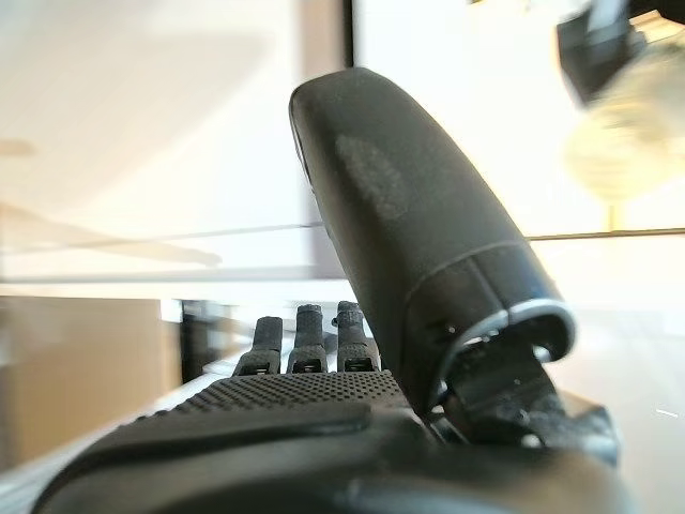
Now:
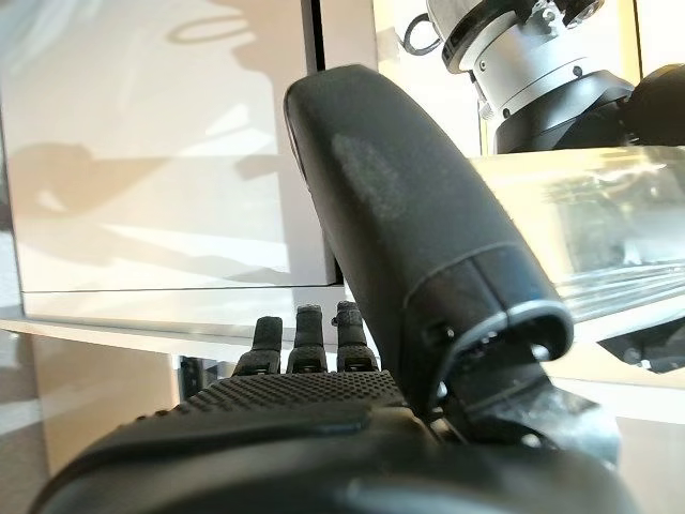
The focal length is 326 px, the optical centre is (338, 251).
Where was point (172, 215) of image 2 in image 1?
[178, 165]
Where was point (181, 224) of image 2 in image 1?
[188, 173]
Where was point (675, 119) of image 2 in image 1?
out of view
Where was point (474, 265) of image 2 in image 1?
on the gripper
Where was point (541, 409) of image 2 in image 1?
on the gripper
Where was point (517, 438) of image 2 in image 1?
on the gripper
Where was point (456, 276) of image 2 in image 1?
on the gripper
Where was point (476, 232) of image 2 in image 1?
on the gripper
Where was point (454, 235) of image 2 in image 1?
on the gripper
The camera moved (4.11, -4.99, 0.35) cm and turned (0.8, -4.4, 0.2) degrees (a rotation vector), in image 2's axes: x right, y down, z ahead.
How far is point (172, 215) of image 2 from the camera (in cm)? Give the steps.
Same point in image 1: (178, 165)
Lens distortion: small
With the camera's turn undone = (178, 165) rotated by (-0.8, 4.4, -0.2) degrees = (208, 173)
Shift in y = 173 − 215 = -42 px
Pixels from centre = 173 − 251 = -78 px
Depth = (focal length × move down − pixels from centre × move ahead) ÷ shift = (326 × (-4.99) − (-78) × 0.35) ÷ (-42) = (-1626.74 − (-27.3)) ÷ (-42) = -1599.44 ÷ (-42) = 38.1 cm
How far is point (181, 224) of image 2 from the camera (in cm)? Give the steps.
Same point in image 1: (188, 173)
Lens distortion: small
With the camera's turn undone = (188, 173) rotated by (-0.8, 4.4, -0.2) degrees = (218, 181)
Shift in y = 181 − 224 = -43 px
Pixels from centre = 181 − 251 = -70 px
Depth = (focal length × move down − pixels from centre × move ahead) ÷ shift = (326 × (-4.99) − (-70) × 0.35) ÷ (-43) = (-1626.74 − (-24.5)) ÷ (-43) = -1602.24 ÷ (-43) = 37.3 cm
